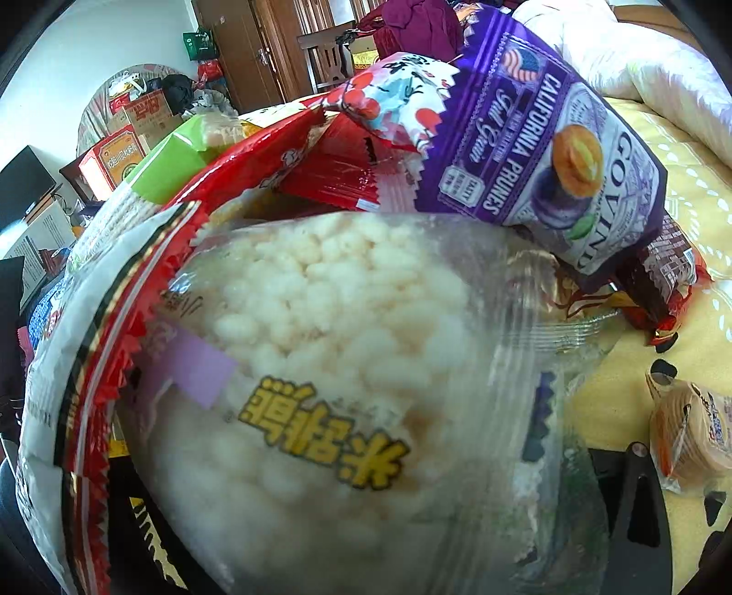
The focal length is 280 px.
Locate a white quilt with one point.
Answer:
(650, 64)

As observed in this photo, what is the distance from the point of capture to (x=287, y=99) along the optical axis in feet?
5.610

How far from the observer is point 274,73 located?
1.676 m

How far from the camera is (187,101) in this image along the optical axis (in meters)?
1.419

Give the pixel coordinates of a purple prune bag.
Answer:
(549,160)

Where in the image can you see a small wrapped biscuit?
[691, 435]

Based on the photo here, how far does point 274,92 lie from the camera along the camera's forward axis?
5.828 feet
